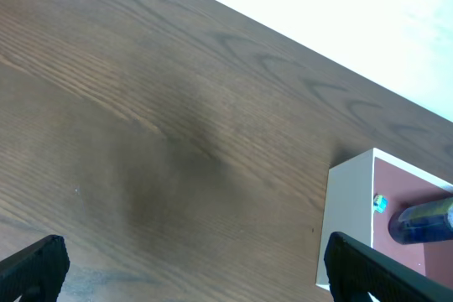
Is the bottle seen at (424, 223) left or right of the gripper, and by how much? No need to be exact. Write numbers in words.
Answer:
Thirty-two centimetres to the right
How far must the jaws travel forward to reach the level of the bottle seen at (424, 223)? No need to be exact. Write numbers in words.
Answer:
Twenty-two centimetres
